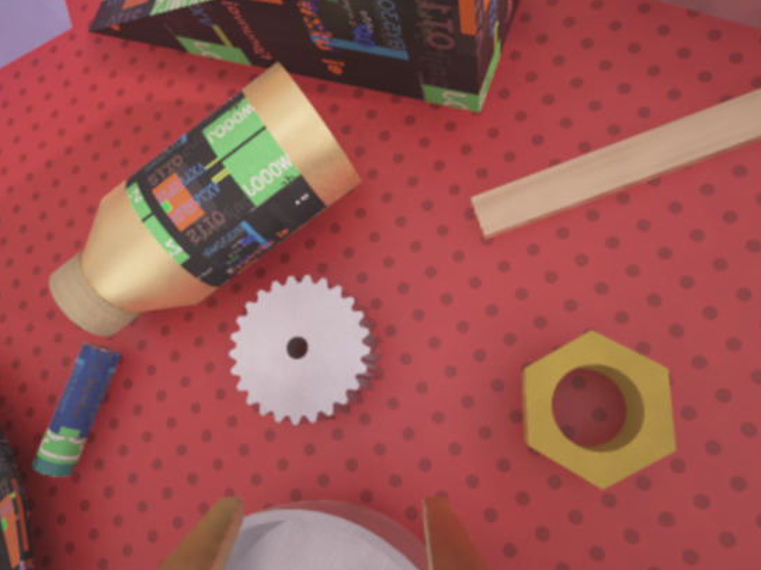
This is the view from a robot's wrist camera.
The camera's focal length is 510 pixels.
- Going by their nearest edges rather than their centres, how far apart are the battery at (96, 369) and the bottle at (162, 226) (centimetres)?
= 1.0
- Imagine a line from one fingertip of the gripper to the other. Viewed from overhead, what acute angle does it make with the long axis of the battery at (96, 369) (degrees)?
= 69
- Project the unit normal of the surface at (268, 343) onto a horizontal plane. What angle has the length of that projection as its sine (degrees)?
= 0
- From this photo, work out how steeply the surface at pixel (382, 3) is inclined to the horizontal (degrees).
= 90
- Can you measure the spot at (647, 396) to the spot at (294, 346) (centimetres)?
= 11.0
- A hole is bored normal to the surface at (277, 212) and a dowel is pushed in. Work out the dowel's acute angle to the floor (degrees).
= 20
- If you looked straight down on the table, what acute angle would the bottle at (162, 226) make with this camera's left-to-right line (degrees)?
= 34
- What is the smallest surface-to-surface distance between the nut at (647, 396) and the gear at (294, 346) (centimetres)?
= 4.8
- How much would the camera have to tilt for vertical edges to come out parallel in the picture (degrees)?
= 72
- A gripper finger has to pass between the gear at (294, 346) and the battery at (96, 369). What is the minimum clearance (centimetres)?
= 5.7
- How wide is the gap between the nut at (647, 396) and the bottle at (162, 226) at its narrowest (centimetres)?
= 8.3
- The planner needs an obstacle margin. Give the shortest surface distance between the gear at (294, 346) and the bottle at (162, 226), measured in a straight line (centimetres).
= 1.2
